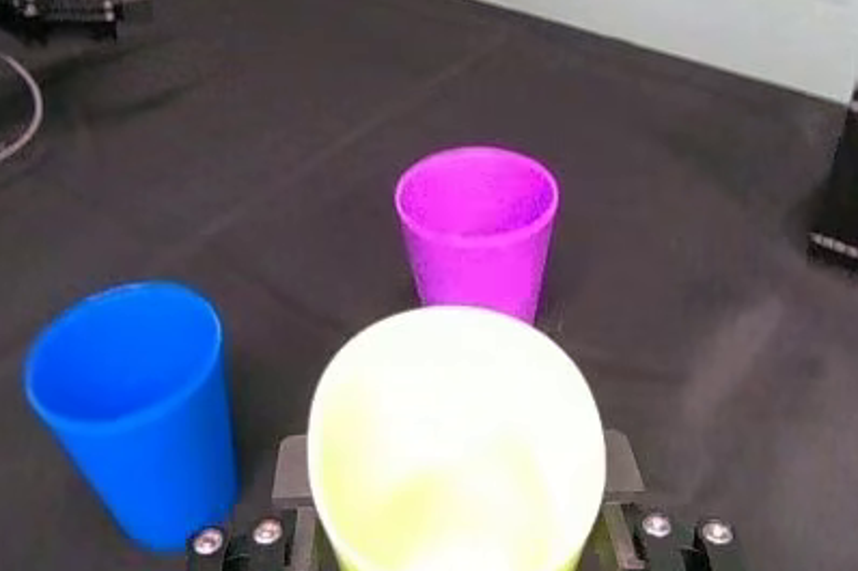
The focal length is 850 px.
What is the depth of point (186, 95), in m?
0.588
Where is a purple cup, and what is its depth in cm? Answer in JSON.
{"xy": [475, 205], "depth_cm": 37.3}
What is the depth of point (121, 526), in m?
0.308
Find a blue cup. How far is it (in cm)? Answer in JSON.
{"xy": [126, 367], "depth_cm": 31.2}
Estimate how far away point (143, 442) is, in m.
0.259
